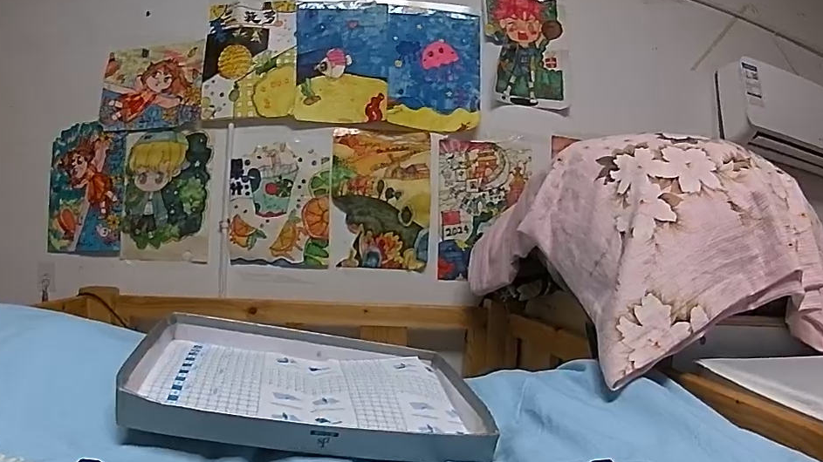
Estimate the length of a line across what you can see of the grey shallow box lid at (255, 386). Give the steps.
Real size ~ 37.0 cm
Edge pixels: (118, 373), (487, 408)
Size in the image = sqrt((487 - 118)**2 + (408 - 373)**2) = 371 px
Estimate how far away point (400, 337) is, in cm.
133.3
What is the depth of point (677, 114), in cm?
129.6
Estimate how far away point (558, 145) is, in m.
1.32
